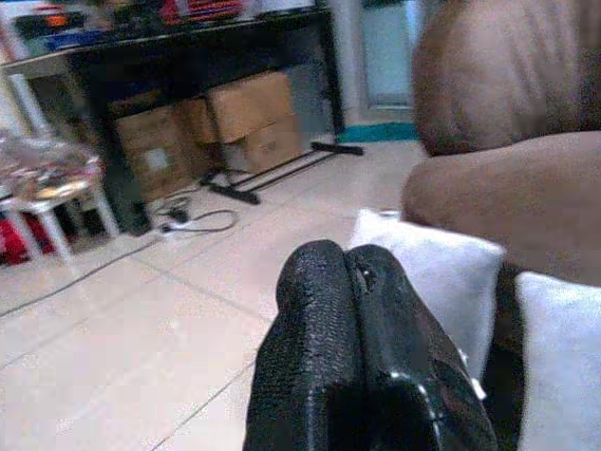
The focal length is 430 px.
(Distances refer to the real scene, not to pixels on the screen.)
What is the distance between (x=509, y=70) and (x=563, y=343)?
57.2 cm

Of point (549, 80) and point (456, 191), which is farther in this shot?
point (549, 80)

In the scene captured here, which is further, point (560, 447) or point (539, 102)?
point (539, 102)

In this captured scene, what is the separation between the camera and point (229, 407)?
2.765 feet

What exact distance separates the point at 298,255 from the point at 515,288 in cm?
52.3

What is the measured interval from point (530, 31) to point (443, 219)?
18.02 inches

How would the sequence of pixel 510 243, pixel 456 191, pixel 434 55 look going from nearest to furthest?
pixel 510 243 < pixel 456 191 < pixel 434 55

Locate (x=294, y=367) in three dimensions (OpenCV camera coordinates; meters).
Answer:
(-0.001, 0.020, 0.060)

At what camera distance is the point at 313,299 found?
68mm

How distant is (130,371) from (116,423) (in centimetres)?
14.4

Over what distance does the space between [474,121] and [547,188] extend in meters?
0.268

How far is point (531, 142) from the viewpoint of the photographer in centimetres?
79.5

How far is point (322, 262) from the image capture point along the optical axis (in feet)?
0.258

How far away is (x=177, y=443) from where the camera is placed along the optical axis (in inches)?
31.05

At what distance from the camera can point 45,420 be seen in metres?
0.896

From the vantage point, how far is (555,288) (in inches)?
17.54

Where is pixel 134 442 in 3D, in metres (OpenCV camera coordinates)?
(-0.312, 0.409, 0.809)

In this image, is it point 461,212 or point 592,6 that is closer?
point 461,212

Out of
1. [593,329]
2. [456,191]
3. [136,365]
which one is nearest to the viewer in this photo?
[593,329]

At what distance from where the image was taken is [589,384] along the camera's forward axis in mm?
396

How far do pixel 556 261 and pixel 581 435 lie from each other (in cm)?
18.6

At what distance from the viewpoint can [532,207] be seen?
0.545 meters

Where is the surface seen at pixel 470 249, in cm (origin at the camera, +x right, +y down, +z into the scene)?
(20.2, 2.9, 50.3)
